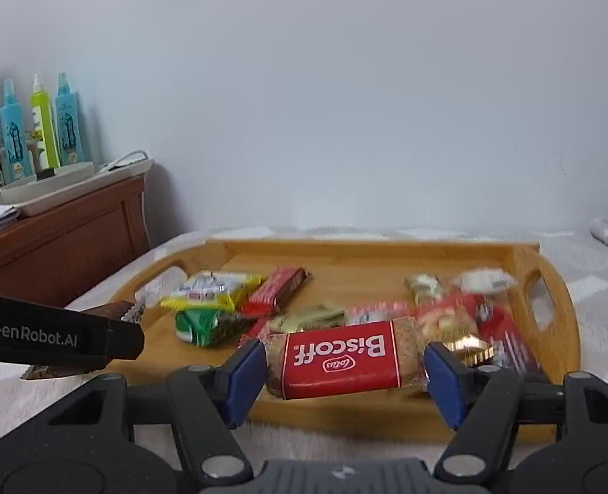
Query: Does the gap between the lens and the point at [39, 389] exceed 19in? Reply YES or NO.
Result: NO
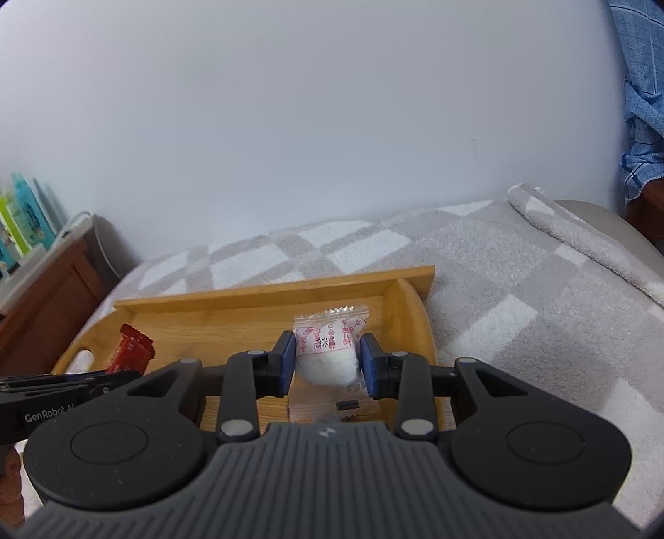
Query: Does the gap between the lens and the point at [324, 159] exceed 8in? Reply YES or NO.
Result: YES
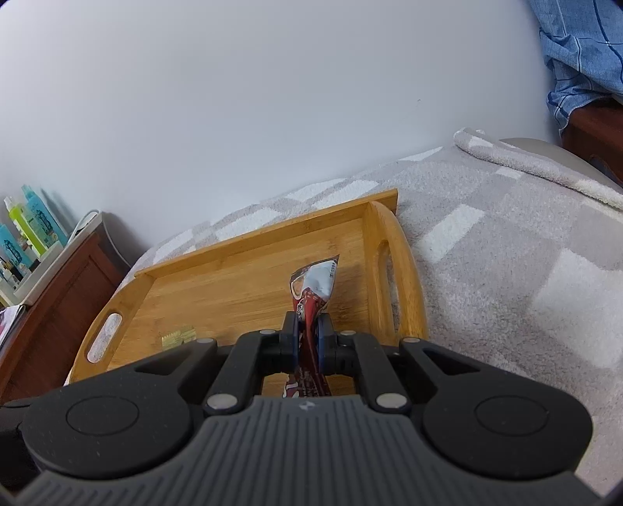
Query: Does the gap between the lens and the point at [253, 412] exceed 1in? Reply YES or NO.
Result: YES
